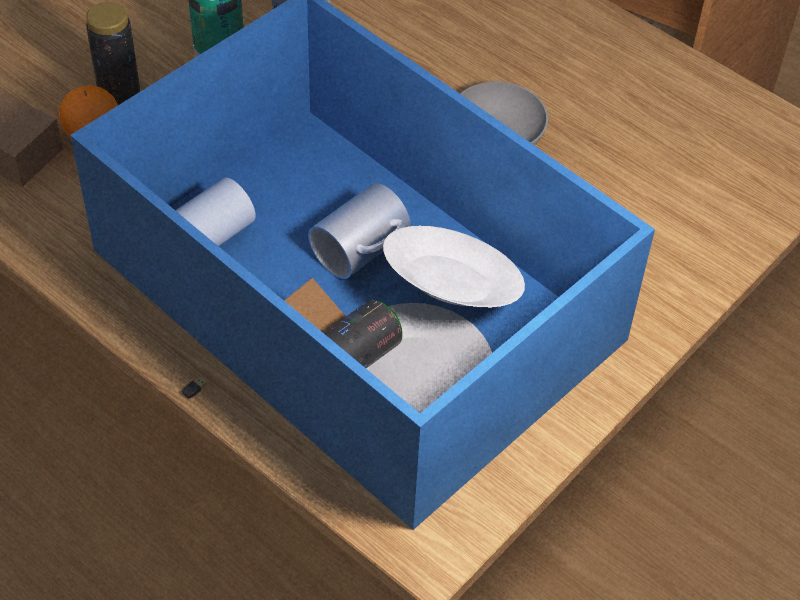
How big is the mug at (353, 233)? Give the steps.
Real size ≈ 13.7 cm
Endpoints: (318, 260), (399, 200)
Apparent size = √((399 - 318)² + (260 - 200)²) = 101 px
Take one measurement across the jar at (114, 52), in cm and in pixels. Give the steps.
Real size ≈ 6.0 cm
Endpoints: (91, 56), (133, 49)
Apparent size = √((133 - 91)² + (56 - 49)²) = 43 px
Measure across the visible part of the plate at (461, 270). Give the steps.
Real size ≈ 18.6 cm
Endpoints: (384, 244), (523, 291)
Apparent size = √((523 - 384)² + (291 - 244)²) = 147 px
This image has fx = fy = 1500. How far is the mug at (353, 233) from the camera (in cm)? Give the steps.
Depth = focal length × real size / apparent size = 1500 × 13.7 / 101 = 203.5 cm
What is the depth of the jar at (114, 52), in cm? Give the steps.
Depth = focal length × real size / apparent size = 1500 × 6.0 / 43 = 209.3 cm
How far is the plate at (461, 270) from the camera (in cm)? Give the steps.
Depth = focal length × real size / apparent size = 1500 × 18.6 / 147 = 189.8 cm
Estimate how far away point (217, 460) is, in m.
2.728
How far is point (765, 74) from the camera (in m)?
3.004
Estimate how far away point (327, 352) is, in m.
1.657
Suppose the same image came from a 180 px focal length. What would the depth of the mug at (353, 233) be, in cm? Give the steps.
Depth = focal length × real size / apparent size = 180 × 13.7 / 101 = 24.4 cm
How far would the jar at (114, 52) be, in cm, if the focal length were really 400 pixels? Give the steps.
Depth = focal length × real size / apparent size = 400 × 6.0 / 43 = 55.8 cm
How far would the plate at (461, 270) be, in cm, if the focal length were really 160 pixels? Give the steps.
Depth = focal length × real size / apparent size = 160 × 18.6 / 147 = 20.2 cm
